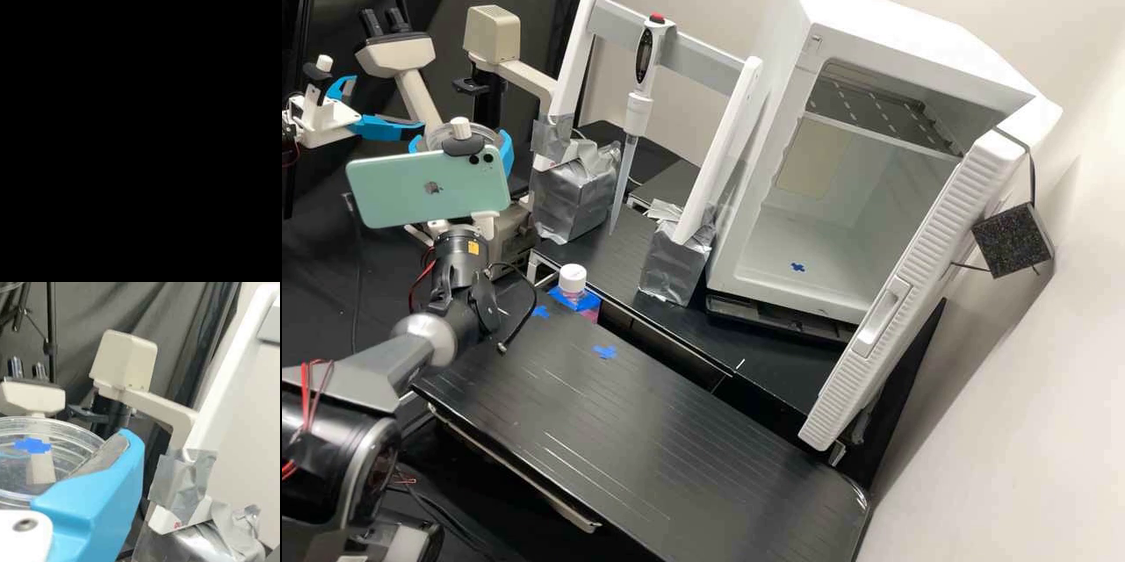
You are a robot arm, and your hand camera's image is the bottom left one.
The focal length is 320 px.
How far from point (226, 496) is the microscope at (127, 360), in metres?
0.827 metres
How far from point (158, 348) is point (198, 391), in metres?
0.188 metres
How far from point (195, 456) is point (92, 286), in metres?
0.626 metres
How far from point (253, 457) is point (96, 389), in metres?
0.751 metres
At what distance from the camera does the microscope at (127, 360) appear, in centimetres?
40.4 centimetres
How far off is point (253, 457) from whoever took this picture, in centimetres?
104.2 centimetres
